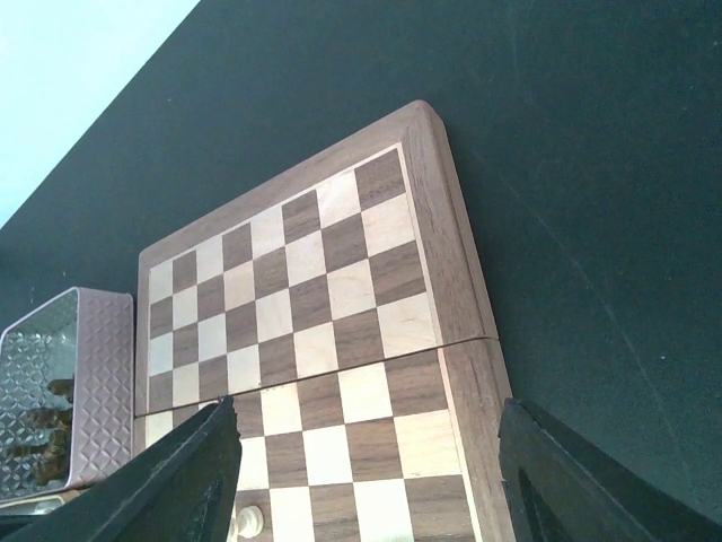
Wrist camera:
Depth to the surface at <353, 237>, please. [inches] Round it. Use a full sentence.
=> As far as I can tell, the surface at <353, 237> is 10 inches from the camera.
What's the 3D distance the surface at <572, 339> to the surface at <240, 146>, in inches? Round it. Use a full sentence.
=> A straight line from the surface at <572, 339> to the surface at <240, 146> would be 12 inches long.
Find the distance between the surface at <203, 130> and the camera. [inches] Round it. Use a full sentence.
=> The depth of the surface at <203, 130> is 17 inches.
